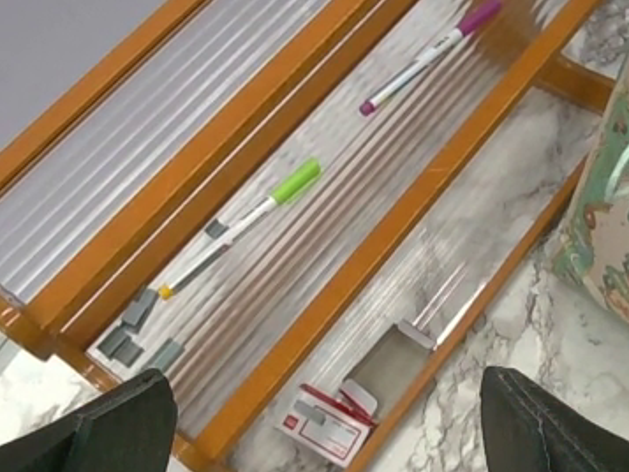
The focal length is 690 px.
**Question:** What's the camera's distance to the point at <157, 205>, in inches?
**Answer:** 12.9 inches

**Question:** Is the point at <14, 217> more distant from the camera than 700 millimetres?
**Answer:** no

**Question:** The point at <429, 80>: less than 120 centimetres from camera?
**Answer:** yes

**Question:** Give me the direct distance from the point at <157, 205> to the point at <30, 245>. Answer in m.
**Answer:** 0.067 metres

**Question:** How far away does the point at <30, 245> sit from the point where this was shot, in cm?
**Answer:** 34.1 centimetres

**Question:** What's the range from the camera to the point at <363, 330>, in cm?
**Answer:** 59.1 centimetres

